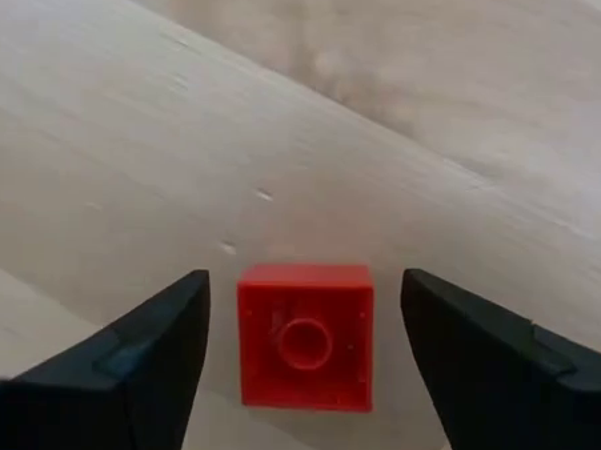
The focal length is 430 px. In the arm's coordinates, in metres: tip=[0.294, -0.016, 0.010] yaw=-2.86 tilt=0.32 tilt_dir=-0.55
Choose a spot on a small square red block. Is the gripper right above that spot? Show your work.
Small square red block: pixel (304, 302)
Spot straight below the gripper: (316, 291)
Error right in the picture ≈ -0.002 m
Error up in the picture ≈ 0.000 m
Picture right, in the arm's axes = (cos(yaw), sin(yaw)) = (cos(-2.86), sin(-2.86)) = (-0.961, -0.278)
Picture up, in the arm's axes = (-sin(yaw), cos(yaw)) = (0.278, -0.961)
Move = error right × picture right + error up × picture up = -0.002 × (-0.961, -0.278) + 0.000 × (0.278, -0.961) = (0.002, 0.001) m
Goal = tip + move = (0.294, -0.016) + (0.002, 0.001) = (0.296, -0.015) m
Length of the move = √(0.002² + 0.001²) = 0.002 m
Lined up (within 0.02 m)? 0.002 < 0.02, so yes
